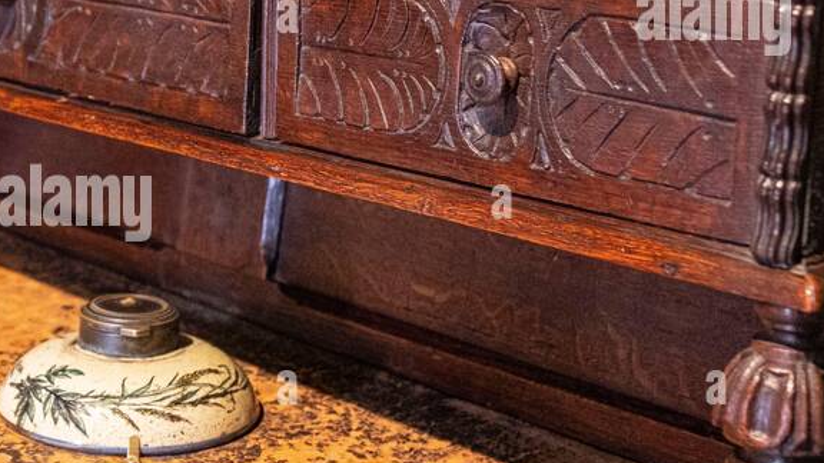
### I'd like the real length of the ceramic inkwell at pixel 129,385, please. In meters, please.
0.13 m

### How far is the ceramic inkwell at pixel 129,385 from where the picture was taken (meters)?
1.46 m

